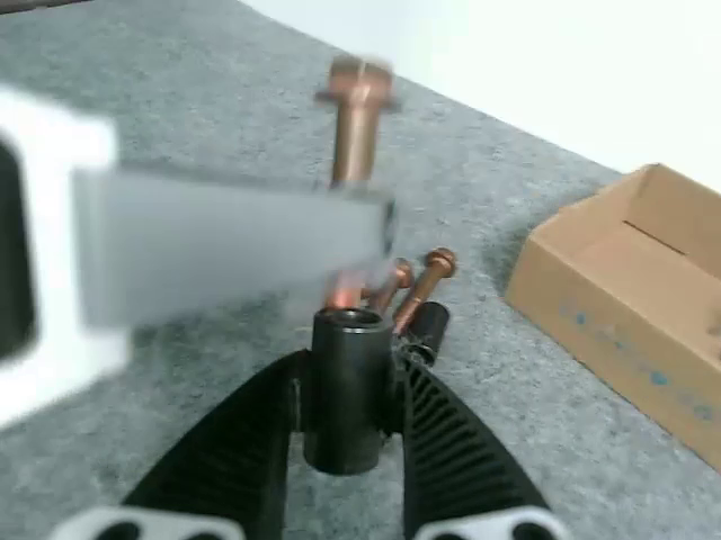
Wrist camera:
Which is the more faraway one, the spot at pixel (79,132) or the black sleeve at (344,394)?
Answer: Probably the black sleeve at (344,394).
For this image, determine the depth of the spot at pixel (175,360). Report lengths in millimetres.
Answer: I'd estimate 242 millimetres.
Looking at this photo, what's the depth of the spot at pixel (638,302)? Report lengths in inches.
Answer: That's 12.3 inches.
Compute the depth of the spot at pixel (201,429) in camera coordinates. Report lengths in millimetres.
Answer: Somewhere near 92 millimetres.
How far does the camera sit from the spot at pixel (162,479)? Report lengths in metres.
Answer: It's 0.080 metres away.
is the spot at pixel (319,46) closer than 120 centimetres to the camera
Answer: yes
